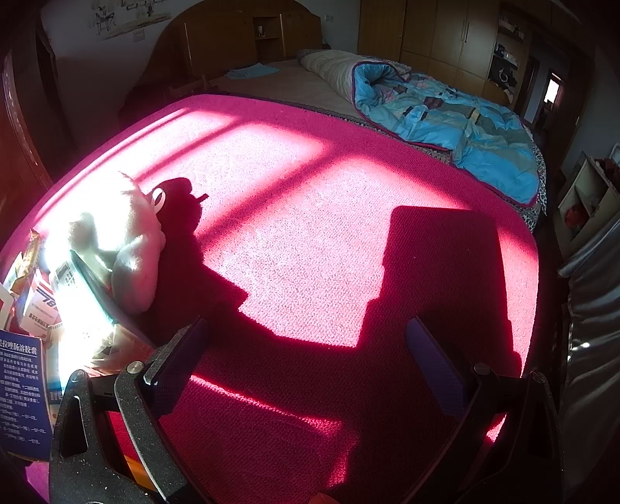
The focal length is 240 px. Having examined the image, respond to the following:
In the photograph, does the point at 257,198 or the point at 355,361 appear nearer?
the point at 355,361

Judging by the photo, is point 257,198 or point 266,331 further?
point 257,198

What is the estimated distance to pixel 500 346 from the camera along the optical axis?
98mm

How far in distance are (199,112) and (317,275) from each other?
0.33 meters

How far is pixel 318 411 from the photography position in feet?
0.29

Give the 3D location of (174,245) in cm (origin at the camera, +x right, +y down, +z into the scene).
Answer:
(-9.0, -0.4, 14.4)

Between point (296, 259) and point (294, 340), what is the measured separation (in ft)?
0.16

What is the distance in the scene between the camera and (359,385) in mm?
95

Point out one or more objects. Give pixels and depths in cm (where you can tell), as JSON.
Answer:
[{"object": "wooden headboard", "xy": [240, 35]}, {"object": "rolled pale quilt", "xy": [329, 65], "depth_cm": 107.0}, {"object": "desk", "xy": [310, 240], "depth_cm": 14.8}, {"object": "crumpled blue duvet", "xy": [457, 116], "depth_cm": 70.3}, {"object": "bed", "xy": [279, 79], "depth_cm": 119.2}]

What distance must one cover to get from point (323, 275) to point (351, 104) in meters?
1.01

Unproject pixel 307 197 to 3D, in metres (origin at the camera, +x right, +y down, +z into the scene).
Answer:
(0.000, -0.040, 0.170)

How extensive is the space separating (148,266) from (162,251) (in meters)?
0.04

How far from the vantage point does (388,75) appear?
85.2 cm

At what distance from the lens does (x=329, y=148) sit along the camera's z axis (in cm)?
21.0

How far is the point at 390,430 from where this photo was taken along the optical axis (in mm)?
80

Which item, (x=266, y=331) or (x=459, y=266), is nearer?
(x=266, y=331)

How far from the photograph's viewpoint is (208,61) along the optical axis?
1125 mm

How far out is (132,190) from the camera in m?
0.12
